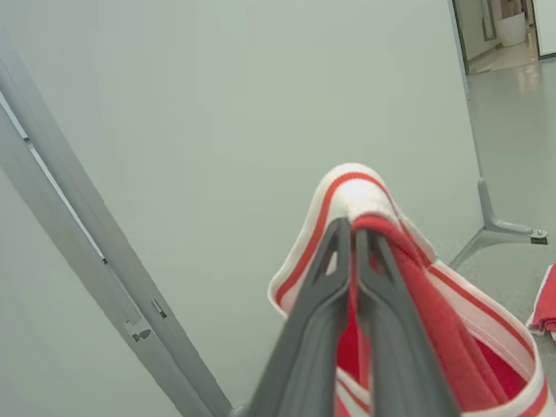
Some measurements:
<question>How far is it from the spot at [9, 215] over to the spot at [121, 347]? Measure in mm. No need to be exact. Answer in JSON.</question>
<answer>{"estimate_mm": 232}</answer>
<question>Does the gap between the lens and the spot at [34, 415] exceed 300mm? Answer in JSON.</question>
<answer>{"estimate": true}</answer>
<question>Estimate the distance between the camera and the spot at [21, 382]. Measure in mm. No need to be exact. Answer in JSON.</question>
<answer>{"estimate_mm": 503}</answer>
<question>Of the two, the spot at [429, 17] and the spot at [3, 344], which one is farther back? Answer in JSON.</question>
<answer>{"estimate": "spot at [429, 17]"}</answer>
<question>Say whether the spot at [121, 347] sits closer to the lens than the spot at [9, 215] does. Answer in JSON.</question>
<answer>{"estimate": false}</answer>
